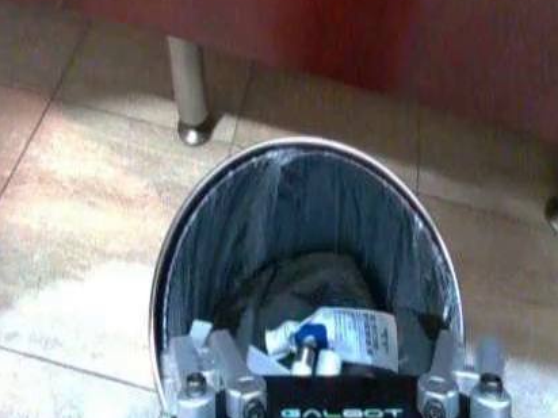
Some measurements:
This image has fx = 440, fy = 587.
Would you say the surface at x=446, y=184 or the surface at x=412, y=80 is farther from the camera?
The surface at x=446, y=184.

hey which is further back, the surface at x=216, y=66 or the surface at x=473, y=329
The surface at x=216, y=66.

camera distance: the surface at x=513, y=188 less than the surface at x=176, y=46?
No.

